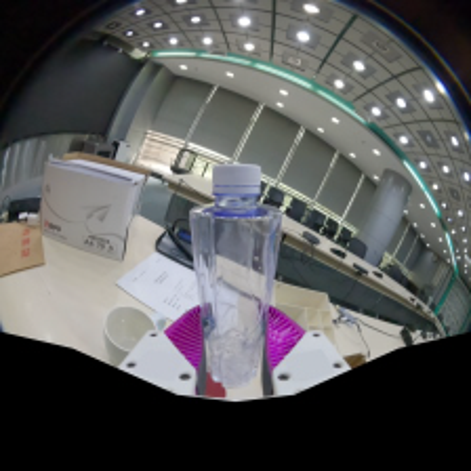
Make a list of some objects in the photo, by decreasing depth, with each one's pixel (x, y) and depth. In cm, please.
1. black office chair: [343, 238], 539.9 cm
2. black office chair: [331, 228], 523.5 cm
3. black office chair: [274, 198], 494.5 cm
4. black office chair: [316, 219], 493.1 cm
5. black office chair: [295, 209], 479.7 cm
6. black office chair: [183, 158], 449.6 cm
7. black office chair: [356, 247], 296.8 cm
8. beige tray: [312, 310], 46.4 cm
9. white paper sheet: [162, 284], 43.6 cm
10. white mug: [125, 326], 22.9 cm

